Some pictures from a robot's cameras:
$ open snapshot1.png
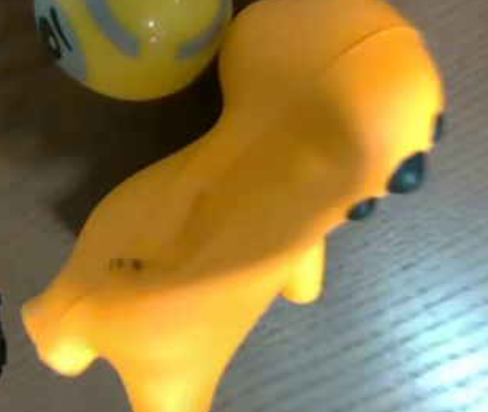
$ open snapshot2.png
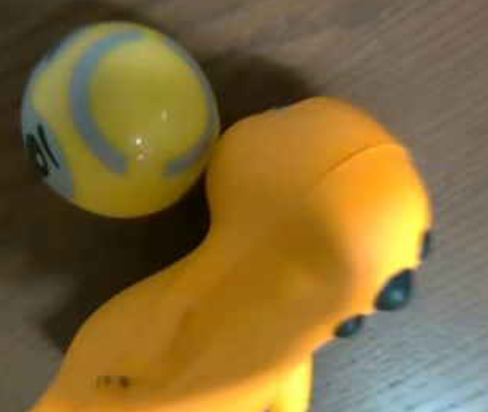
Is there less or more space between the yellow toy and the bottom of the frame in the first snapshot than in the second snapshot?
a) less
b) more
b

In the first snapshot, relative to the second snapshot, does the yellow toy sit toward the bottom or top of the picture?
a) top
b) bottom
a

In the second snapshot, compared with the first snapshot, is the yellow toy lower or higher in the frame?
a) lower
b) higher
a

